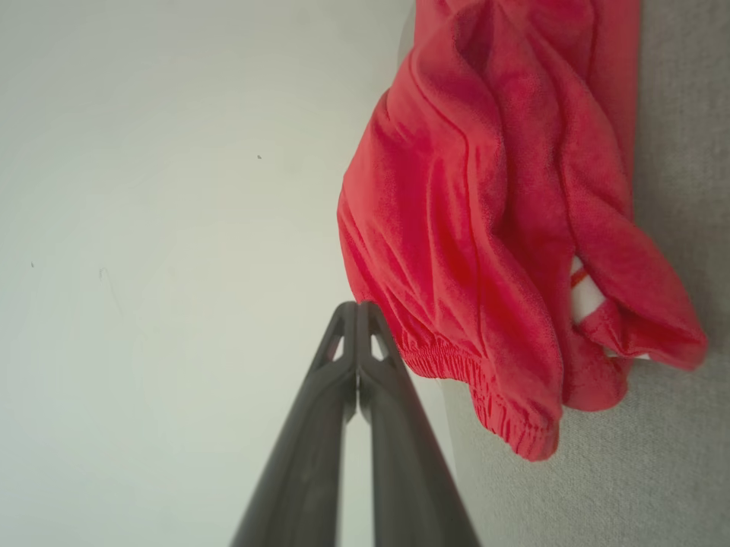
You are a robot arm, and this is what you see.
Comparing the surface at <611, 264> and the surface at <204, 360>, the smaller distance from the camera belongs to the surface at <611, 264>.
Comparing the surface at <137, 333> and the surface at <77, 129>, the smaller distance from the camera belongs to the surface at <77, 129>.
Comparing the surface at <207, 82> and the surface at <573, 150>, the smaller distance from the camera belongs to the surface at <573, 150>.
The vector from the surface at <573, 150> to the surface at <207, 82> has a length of 49 cm.
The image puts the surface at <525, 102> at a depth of 13 cm.
